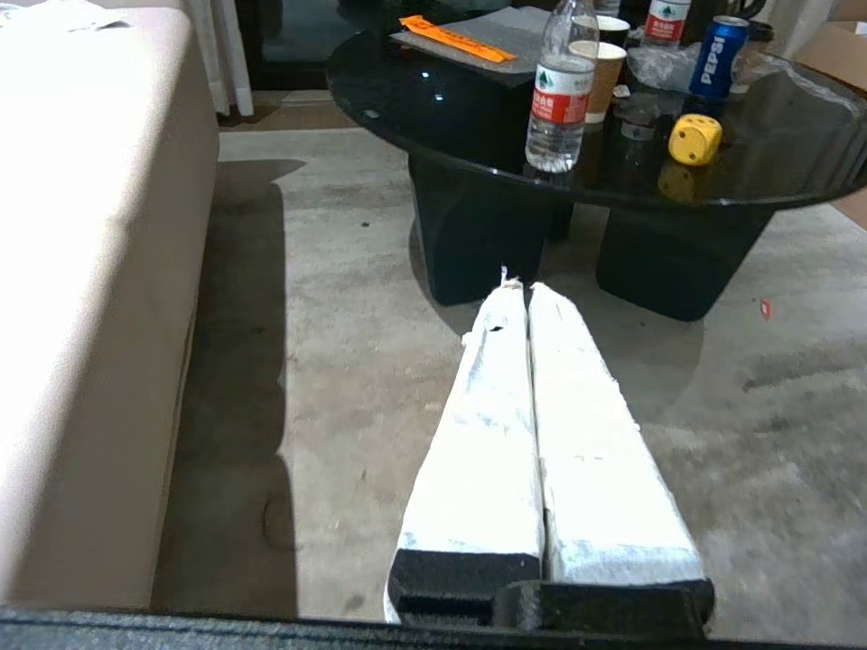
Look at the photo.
need width of the yellow die @ (695,136)
Reply in plain English.
Looks like 58 mm.
Depth of the grey rug from the viewer? Reply in plain English.
Its depth is about 1056 mm.
How far does the camera sit from the yellow die @ (695,136)? Reply in plain English.
The camera is 725 mm from the yellow die @ (695,136).
